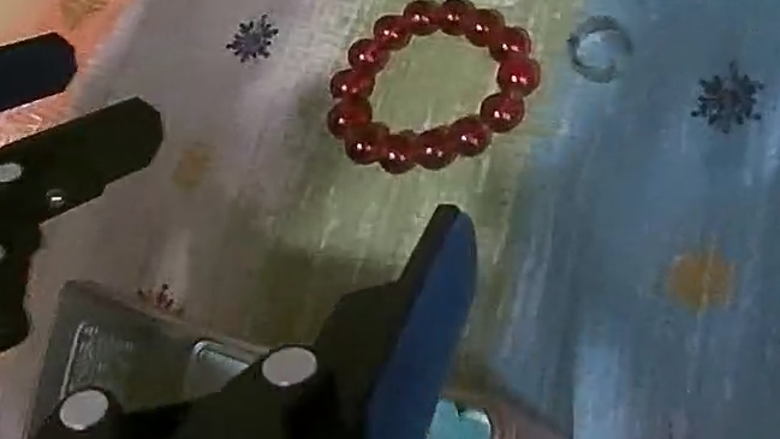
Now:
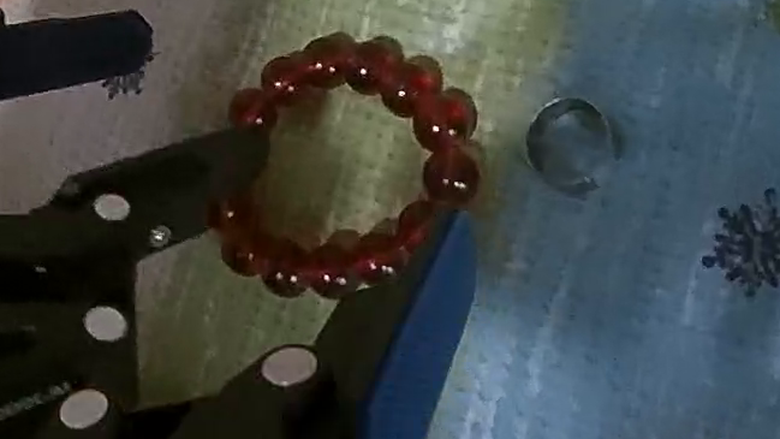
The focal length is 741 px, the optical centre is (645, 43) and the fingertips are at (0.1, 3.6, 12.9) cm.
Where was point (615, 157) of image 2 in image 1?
[628, 55]
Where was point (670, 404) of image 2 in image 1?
[675, 210]
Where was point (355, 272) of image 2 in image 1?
[449, 147]
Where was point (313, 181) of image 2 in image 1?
[414, 94]
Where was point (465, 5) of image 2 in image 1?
out of view
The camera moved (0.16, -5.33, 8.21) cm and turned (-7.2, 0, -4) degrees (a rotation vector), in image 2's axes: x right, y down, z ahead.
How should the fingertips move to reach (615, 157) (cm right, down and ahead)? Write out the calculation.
Match in image 1: (628, 55)
Lens distortion: small
Without the rotation = (628, 55) rotated by (7.2, 0, 4) degrees = (630, -40)
Disparity in y = -40 − 157 = -197 px
Pixels from centre = -40 − 43 = -83 px
Depth = (focal length × move down − pixels from centre × move ahead) / disparity = (741 × (-5.33) − (-83) × 8.21) / (-197) = (-3949.53 − (-681.43)) / (-197) = -3268.1 / (-197) = 16.6 cm
Right of the camera = (x − centre x) × depth / focal length = (615 − 645) × 16.6 / 741 = -0.7 cm
Down from the camera = (y − centre y) × depth / focal length = (157 − 43) × 16.6 / 741 = 2.6 cm
Offset = (right, down, depth) − fingertips = (-0.7, 2.6, 16.6) − (0.1, 3.6, 12.9) = (-0.8, -1.0, 3.7) cm
Would closing now pinch that exact spot? no
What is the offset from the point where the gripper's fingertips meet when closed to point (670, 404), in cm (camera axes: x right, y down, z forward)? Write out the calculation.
Match in image 1: (675, 210)
Lens distortion: too large to triangulate
Estimated depth ≈ 14.3 cm
Right of the camera ≈ 0.5 cm
Down from the camera ≈ 7.6 cm
Offset = (right, down, depth) − fingertips = (0.5, 7.6, 14.3) − (0.1, 3.6, 12.9) = (0.4, 4.0, 1.4) cm
Would closing now pinch that exact spot? no
